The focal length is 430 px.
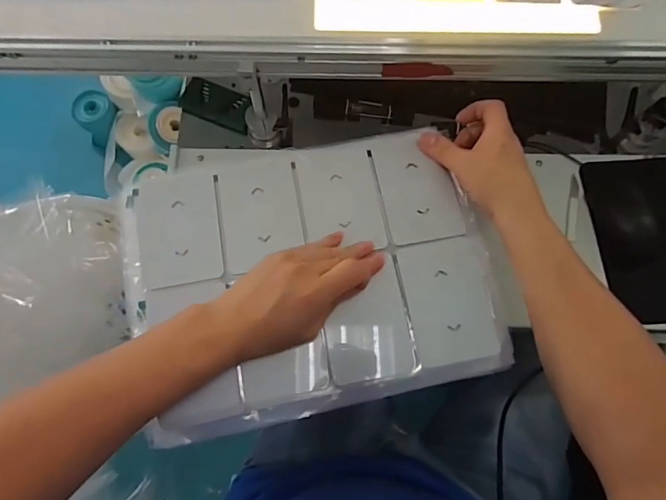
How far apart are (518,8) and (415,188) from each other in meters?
0.225

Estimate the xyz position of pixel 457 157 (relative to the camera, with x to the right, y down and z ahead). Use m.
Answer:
(0.129, -0.096, 0.442)

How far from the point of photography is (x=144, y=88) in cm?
109.9

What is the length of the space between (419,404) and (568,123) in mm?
458

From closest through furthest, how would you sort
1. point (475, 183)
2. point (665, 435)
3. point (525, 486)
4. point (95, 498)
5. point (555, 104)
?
point (665, 435) < point (475, 183) < point (525, 486) < point (555, 104) < point (95, 498)

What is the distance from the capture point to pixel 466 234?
1.429ft

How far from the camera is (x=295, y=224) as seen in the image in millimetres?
432

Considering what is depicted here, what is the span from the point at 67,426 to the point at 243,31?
1.326 ft

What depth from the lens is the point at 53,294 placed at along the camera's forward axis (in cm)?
64.0

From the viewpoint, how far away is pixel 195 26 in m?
0.455

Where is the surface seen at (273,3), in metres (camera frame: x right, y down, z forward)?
(-0.065, -0.267, 0.462)

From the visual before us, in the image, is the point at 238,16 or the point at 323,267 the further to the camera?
the point at 238,16

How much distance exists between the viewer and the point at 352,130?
61.7 centimetres

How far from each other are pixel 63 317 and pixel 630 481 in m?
0.720

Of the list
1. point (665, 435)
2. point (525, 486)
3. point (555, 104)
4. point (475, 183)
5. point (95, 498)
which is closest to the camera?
point (665, 435)

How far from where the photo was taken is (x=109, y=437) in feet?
1.090

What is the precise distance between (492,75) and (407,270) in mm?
248

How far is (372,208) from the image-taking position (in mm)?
438

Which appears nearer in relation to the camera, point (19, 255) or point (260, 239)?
point (260, 239)

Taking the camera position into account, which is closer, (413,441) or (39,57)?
(39,57)

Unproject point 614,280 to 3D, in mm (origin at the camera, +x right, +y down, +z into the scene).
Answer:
(349, 38, 528)

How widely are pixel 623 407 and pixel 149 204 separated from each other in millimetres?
460

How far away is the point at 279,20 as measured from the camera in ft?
1.499
